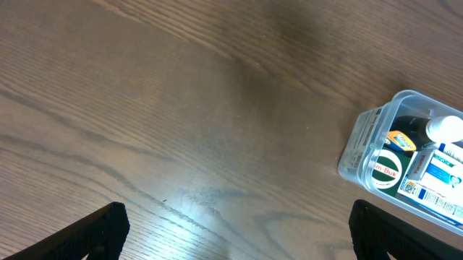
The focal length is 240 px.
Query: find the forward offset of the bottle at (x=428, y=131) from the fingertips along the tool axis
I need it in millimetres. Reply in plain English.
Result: Along the tool axis, the bottle at (x=428, y=131) sits beyond the tool tip by 176 millimetres.
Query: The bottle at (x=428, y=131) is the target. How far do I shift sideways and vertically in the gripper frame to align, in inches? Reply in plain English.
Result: Aligning the claw with the bottle at (x=428, y=131) in the gripper's own frame takes 9.1 inches to the right and 1.9 inches down.
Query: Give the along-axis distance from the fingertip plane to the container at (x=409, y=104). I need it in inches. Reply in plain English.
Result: Along where the gripper points, the separation between its tips and the container at (x=409, y=104) is 8.1 inches.
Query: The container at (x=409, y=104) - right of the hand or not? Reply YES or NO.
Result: YES
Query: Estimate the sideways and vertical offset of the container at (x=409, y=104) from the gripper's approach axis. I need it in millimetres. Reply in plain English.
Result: In the gripper's frame, pointing the fingers straight at the container at (x=409, y=104) calls for a shift of 220 millimetres to the right and 26 millimetres down.
